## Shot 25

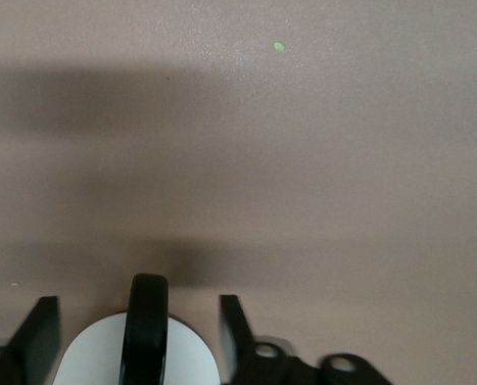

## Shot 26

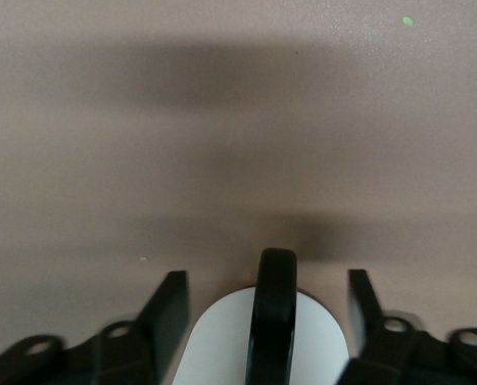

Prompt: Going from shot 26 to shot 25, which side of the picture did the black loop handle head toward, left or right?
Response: left

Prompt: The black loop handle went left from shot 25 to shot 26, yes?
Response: no

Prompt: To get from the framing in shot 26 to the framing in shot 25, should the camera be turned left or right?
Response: right

